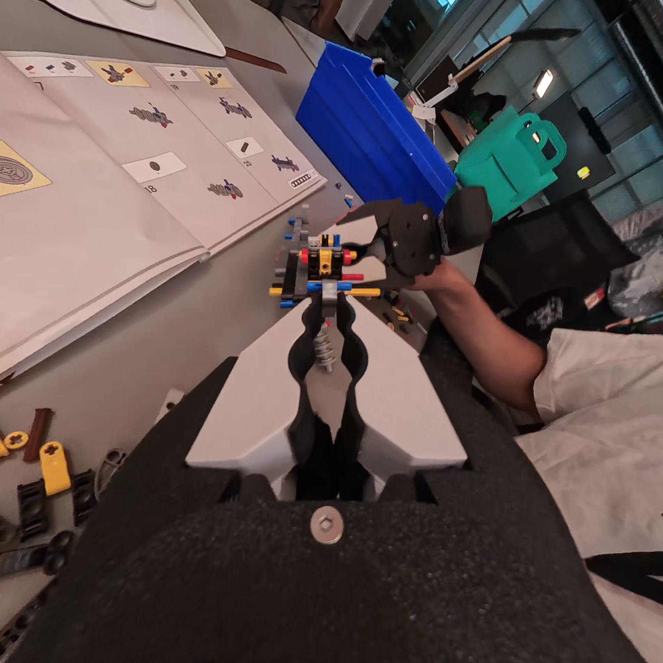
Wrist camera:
In three-dimensional space, how far apart are the point at (339, 269) and the point at (555, 336)?
A. 21.8 cm B. 40.1 cm
B.
From the camera, how far is the point at (123, 545)?
A. 2.7 cm B. 0.8 cm C. 5.0 cm D. 1.5 cm
C.
From this vantage point, how far off is the point at (90, 100)?
A. 13.6 cm B. 22.3 cm C. 8.3 cm
B.
Can you see whether the point at (555, 336) or the point at (339, 269) is farther from the camera?
A. the point at (555, 336) B. the point at (339, 269)
A.
What's the depth of the point at (463, 436) in this frame?
A. 4.2 cm B. 6.9 cm
B.
Taking depth into account, what's the distance between the point at (90, 100) and the point at (463, 436)?
A. 127.3 cm B. 66.3 cm C. 34.5 cm D. 18.0 cm
C.
Check if the point at (33, 387) is closer to camera than the point at (428, 17).
A. No B. Yes
B.
I'd like to know the distance between the point at (33, 387) and the point at (428, 17).
A. 168.6 cm B. 440.7 cm C. 712.5 cm D. 272.6 cm
C.
